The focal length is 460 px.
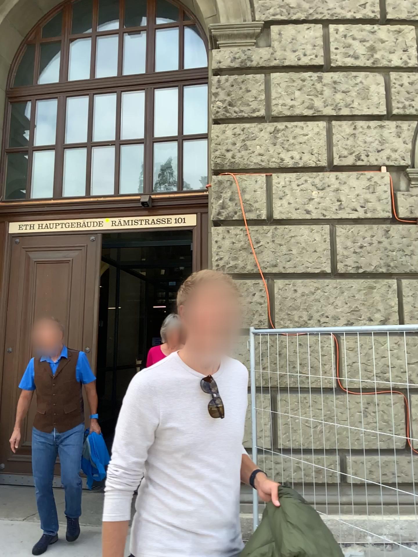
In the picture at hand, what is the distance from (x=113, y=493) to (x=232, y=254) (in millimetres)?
3002

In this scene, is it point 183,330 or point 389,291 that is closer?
point 183,330

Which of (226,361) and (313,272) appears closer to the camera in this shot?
(226,361)

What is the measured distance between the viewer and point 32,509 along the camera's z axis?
4.64 m

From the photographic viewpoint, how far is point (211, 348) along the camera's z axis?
1586 mm

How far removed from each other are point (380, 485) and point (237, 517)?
9.49 ft

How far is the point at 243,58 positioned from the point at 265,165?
1.13 metres

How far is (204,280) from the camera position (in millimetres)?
1581

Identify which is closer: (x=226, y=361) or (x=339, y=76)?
(x=226, y=361)

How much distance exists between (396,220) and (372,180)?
428mm

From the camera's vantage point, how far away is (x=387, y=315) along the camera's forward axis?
4.12 metres

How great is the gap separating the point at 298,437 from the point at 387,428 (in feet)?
2.50

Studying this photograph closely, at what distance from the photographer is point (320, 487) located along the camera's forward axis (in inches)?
154

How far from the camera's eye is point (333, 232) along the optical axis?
425 cm

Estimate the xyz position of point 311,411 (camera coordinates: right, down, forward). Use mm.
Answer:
(873, 1156, 3990)

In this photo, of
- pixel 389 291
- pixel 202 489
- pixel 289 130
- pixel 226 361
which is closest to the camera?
pixel 202 489

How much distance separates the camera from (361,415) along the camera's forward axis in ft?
13.1

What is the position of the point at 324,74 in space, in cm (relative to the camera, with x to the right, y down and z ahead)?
(111, -197, 449)

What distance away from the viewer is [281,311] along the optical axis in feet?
13.6

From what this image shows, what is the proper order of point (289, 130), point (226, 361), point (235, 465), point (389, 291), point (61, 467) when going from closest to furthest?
point (235, 465) → point (226, 361) → point (61, 467) → point (389, 291) → point (289, 130)

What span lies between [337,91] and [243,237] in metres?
1.71

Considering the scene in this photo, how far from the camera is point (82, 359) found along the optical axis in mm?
3816

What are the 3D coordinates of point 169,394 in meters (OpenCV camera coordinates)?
(-0.13, 0.38, 1.52)
